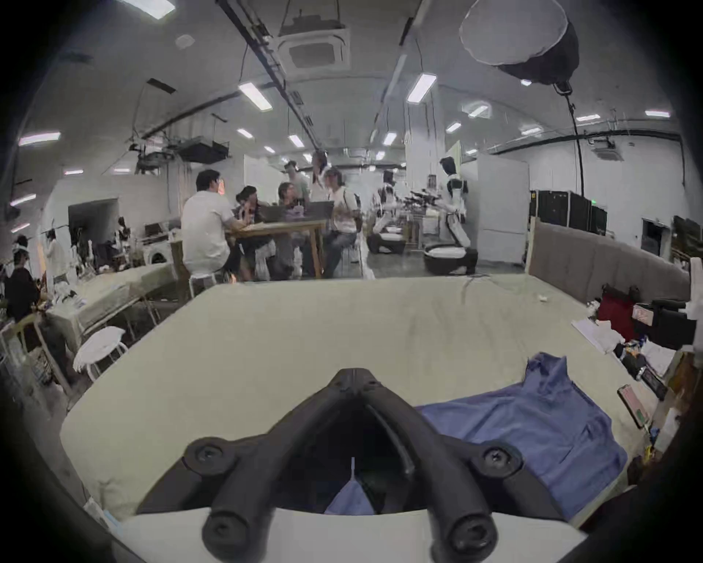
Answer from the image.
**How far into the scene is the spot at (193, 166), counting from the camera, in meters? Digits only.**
5.2

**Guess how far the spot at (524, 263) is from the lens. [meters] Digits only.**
2.8

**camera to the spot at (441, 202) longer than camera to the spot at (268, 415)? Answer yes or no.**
yes

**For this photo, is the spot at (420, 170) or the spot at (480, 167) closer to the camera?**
spot at (480, 167)

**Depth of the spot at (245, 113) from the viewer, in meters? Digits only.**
5.1

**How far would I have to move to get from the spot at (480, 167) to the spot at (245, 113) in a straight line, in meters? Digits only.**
7.5

